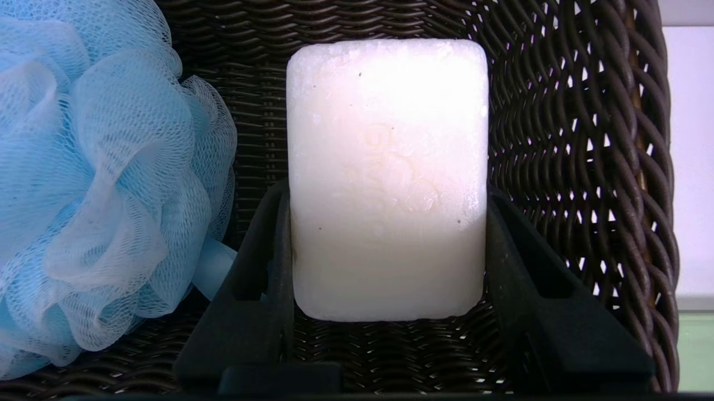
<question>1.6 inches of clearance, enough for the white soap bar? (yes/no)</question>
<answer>no</answer>
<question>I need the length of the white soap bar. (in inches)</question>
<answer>3 inches</answer>
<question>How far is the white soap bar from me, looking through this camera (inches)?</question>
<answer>4 inches</answer>
